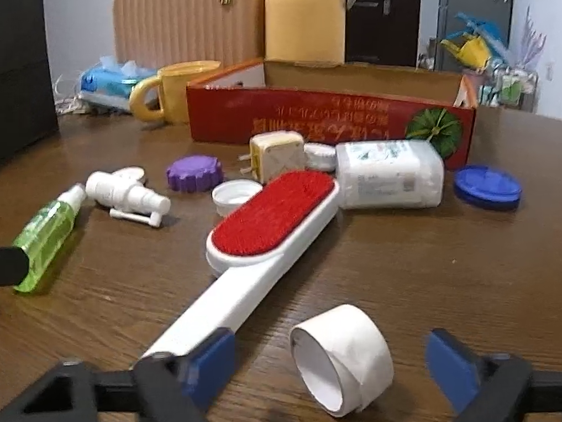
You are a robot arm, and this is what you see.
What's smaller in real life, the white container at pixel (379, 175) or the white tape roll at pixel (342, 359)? white tape roll
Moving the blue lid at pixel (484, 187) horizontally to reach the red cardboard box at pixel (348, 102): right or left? left
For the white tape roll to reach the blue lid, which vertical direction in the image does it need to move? up
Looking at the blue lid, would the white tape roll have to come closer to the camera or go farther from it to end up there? farther
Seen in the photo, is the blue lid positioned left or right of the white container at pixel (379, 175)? right
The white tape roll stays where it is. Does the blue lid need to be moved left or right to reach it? left
